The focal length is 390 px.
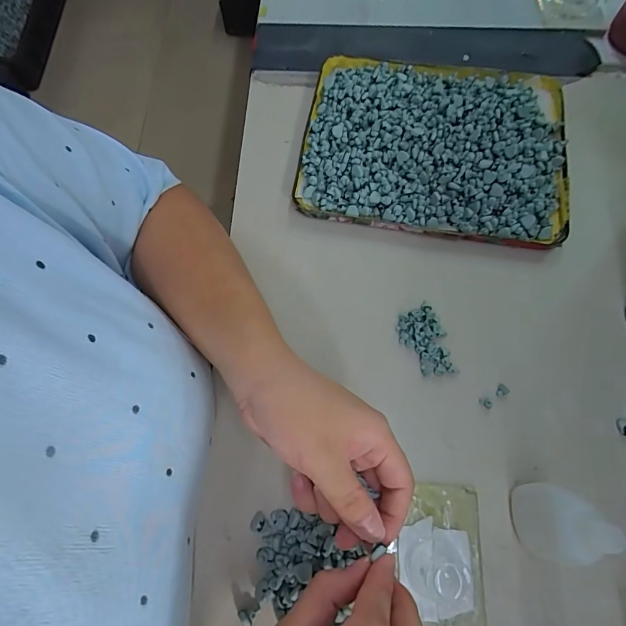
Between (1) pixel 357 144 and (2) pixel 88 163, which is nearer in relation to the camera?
(2) pixel 88 163

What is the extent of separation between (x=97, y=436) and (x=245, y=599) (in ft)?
0.52

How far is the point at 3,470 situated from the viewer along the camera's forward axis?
166 millimetres

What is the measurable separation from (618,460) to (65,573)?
14.00 inches

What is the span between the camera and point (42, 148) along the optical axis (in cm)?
22.6

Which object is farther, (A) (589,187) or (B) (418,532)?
(A) (589,187)

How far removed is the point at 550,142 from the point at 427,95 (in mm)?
126

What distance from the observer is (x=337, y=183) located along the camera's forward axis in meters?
0.37

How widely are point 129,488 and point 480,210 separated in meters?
0.34

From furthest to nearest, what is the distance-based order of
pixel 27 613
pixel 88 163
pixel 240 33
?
pixel 240 33
pixel 88 163
pixel 27 613

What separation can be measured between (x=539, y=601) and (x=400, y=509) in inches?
5.33

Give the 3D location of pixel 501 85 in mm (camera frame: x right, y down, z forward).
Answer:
(194, -234, 403)

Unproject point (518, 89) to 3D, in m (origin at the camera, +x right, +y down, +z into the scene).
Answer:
(0.209, -0.227, 0.399)

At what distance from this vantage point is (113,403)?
0.693 ft

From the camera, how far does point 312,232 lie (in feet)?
1.20

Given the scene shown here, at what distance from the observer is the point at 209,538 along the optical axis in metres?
0.28

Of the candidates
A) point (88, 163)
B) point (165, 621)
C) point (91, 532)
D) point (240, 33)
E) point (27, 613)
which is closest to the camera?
point (27, 613)

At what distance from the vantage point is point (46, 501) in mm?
178

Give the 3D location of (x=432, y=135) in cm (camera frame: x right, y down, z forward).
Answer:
(11.4, -16.9, 37.5)

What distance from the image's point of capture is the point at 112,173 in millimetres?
282

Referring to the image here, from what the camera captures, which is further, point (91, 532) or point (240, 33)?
point (240, 33)

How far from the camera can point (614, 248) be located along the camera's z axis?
35.2 cm
